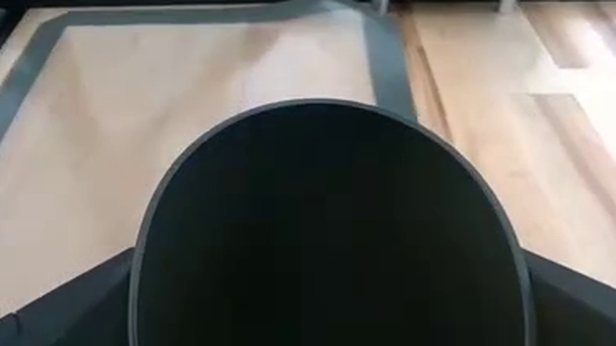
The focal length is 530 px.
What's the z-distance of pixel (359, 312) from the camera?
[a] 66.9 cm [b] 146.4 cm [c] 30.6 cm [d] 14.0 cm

d

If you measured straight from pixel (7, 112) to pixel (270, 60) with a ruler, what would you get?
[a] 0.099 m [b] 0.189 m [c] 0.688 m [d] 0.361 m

b

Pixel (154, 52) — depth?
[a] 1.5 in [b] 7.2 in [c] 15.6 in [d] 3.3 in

c

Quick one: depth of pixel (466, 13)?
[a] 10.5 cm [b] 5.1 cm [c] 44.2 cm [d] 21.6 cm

c

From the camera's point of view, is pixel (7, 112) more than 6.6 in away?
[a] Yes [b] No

a

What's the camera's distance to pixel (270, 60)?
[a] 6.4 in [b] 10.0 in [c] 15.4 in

c

